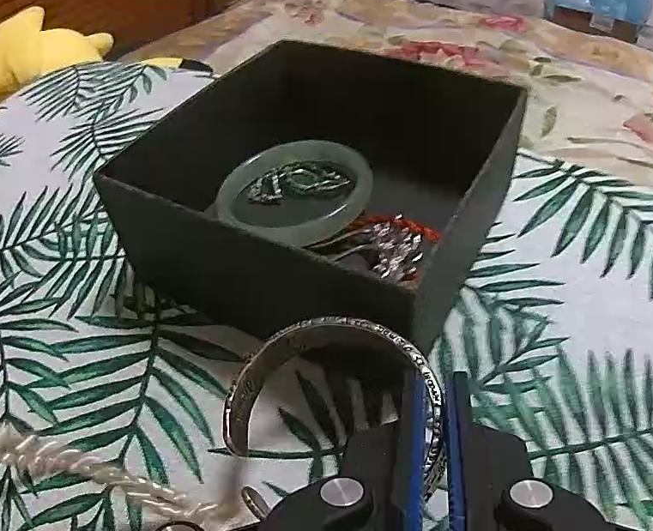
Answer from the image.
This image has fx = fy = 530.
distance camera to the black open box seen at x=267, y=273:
15.7 cm.
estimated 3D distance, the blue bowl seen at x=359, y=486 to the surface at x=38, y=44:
No blue bowl visible.
